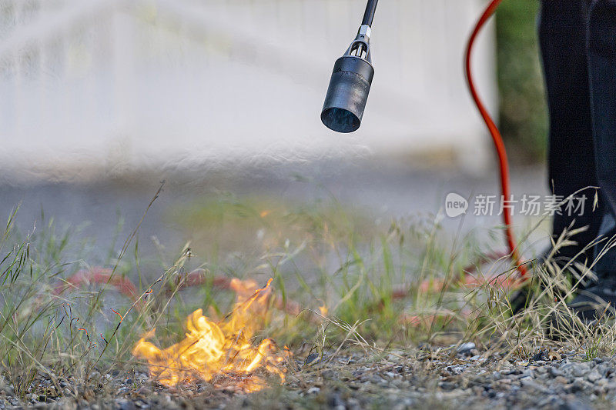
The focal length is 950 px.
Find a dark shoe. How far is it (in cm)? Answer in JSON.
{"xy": [535, 287], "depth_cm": 141.0}
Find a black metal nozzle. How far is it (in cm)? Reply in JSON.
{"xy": [349, 86], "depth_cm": 118.9}
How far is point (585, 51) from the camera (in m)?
1.328
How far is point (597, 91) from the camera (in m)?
1.323
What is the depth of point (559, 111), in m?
1.395
